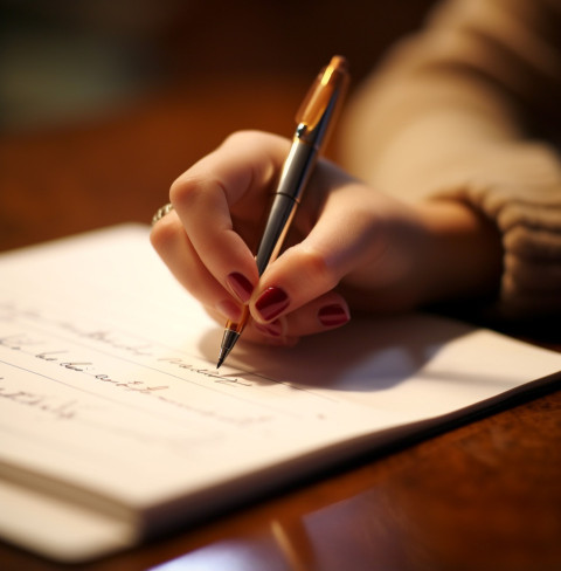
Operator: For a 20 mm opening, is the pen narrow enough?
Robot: yes
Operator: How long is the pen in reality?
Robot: 130 mm
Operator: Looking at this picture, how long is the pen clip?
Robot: 37 mm
